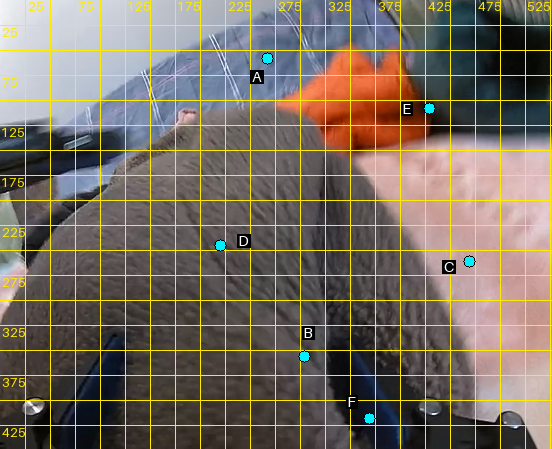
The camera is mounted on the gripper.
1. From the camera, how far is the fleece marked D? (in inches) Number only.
4.4
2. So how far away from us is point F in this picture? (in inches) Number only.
3.1
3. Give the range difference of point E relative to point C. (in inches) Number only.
6.7
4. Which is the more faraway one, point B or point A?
point A
